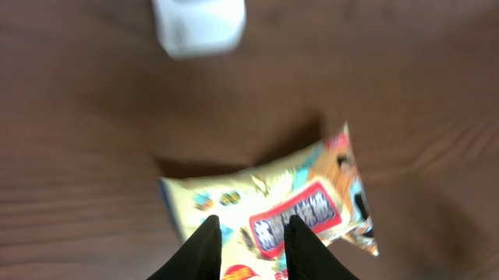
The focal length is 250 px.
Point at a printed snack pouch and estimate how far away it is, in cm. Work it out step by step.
Position in the image: (306, 186)
Endpoints: (181, 237), (362, 189)
Apparent span = sqrt((362 - 181)^2 + (237 - 189)^2) = 187 px
Actual span ≈ 17.0 cm
Distance = focal length * actual span / apparent span = 250 * 17.0 / 187 = 22.7 cm
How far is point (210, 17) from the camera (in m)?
0.248
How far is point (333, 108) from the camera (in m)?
0.335
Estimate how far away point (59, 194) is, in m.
0.219
